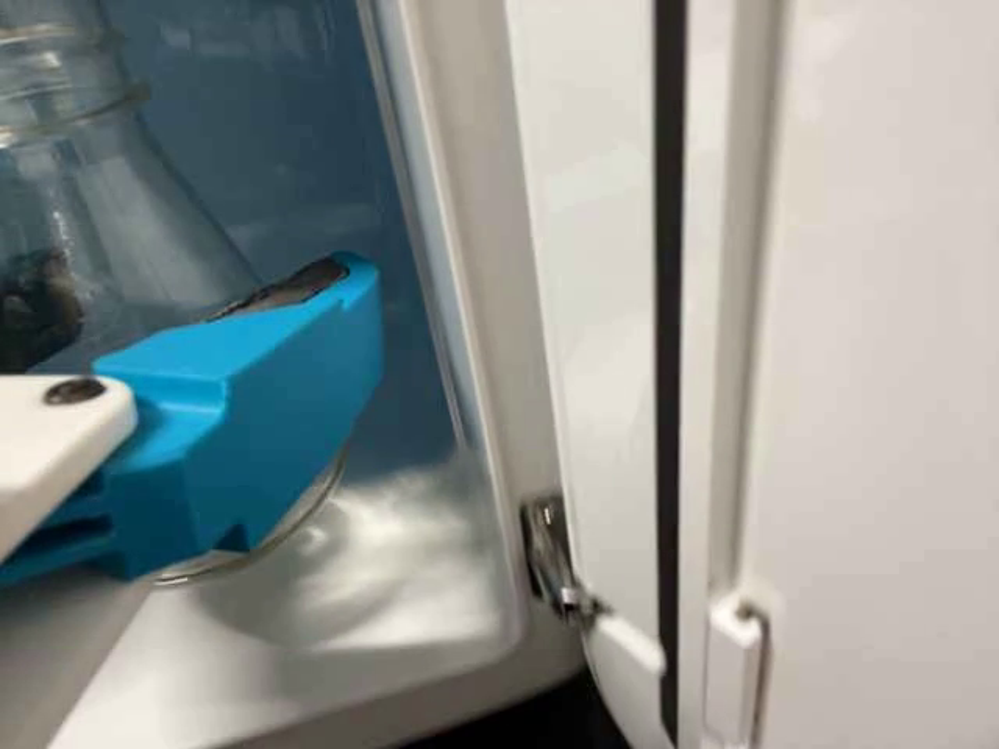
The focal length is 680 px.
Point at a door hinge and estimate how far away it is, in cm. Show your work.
Location: (556, 584)
Opposite edges: (531, 502), (579, 625)
Span in the image = sqrt((579 - 531)^2 + (625 - 502)^2) = 132 px
Real span: about 3.0 cm
Depth = focal length * real span / span in the image = 680 * 3.0 / 132 = 15.5 cm
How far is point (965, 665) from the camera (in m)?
0.089
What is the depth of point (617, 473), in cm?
12.5
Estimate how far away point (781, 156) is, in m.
0.079
